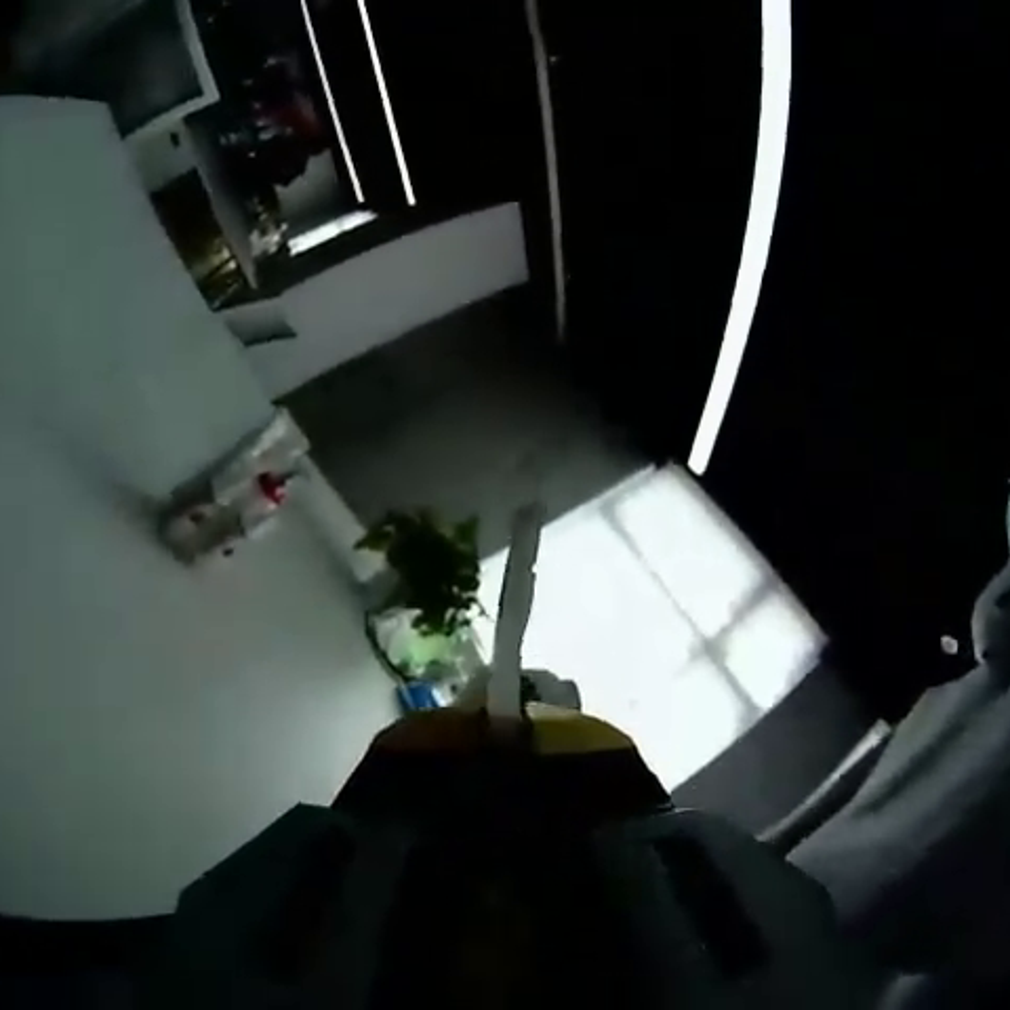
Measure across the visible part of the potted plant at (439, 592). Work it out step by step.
True span ≈ 27.2 cm
Endpoints: (378, 596), (479, 590)
Apparent span = √((479 - 378)² + (596 - 590)²) = 101 px
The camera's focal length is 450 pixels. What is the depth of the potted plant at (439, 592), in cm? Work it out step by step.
Depth = focal length · true span / apparent span = 450 · 27.2 / 101 = 121.2 cm
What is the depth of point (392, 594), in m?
1.071
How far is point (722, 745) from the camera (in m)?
2.073
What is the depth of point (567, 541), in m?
2.878
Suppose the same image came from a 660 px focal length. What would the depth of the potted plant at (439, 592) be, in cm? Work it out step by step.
Depth = focal length · true span / apparent span = 660 · 27.2 / 101 = 177.7 cm
